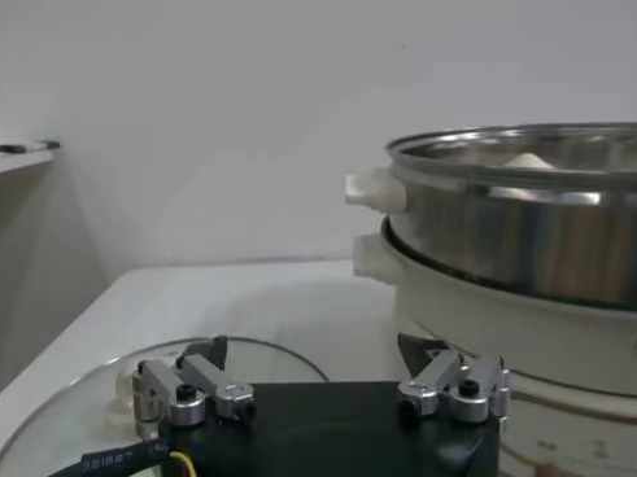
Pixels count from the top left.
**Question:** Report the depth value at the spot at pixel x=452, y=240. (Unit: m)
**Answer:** approximately 0.278 m

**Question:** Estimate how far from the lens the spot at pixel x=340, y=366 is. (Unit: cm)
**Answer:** approximately 44.1 cm

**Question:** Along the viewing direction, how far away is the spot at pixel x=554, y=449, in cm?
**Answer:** approximately 27.2 cm

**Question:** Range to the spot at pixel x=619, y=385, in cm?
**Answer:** approximately 25.5 cm

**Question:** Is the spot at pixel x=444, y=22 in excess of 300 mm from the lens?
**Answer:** yes

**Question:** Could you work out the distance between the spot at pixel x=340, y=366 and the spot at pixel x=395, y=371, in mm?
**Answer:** approximately 55 mm

